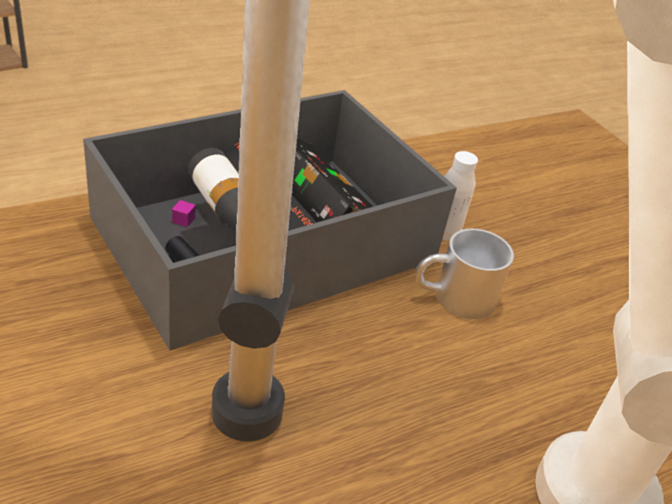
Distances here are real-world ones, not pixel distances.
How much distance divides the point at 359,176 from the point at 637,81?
65.5cm

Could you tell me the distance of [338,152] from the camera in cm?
115.9

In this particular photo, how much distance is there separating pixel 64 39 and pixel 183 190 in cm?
214.0

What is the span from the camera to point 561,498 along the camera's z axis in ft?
2.39

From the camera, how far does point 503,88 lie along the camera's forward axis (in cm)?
307.6

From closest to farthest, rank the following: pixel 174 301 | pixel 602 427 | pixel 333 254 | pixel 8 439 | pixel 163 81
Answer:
pixel 602 427 → pixel 8 439 → pixel 174 301 → pixel 333 254 → pixel 163 81

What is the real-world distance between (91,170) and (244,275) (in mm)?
377

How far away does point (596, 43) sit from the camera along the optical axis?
3563 mm

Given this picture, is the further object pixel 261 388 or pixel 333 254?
pixel 333 254

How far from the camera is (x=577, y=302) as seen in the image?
100.5cm

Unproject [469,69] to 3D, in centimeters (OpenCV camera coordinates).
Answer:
(55.2, -75.3, 317.1)

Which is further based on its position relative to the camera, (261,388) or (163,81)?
(163,81)

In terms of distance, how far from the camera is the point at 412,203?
927 mm

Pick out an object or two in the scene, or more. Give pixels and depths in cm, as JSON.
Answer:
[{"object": "bottle", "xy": [217, 183], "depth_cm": 90.2}, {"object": "block", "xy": [183, 213], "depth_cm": 100.0}]

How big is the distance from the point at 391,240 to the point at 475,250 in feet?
0.37

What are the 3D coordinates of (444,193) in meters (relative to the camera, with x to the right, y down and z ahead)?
(0.134, -0.072, 0.950)

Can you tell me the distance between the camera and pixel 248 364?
0.72 metres

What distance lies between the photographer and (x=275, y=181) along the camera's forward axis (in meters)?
0.59
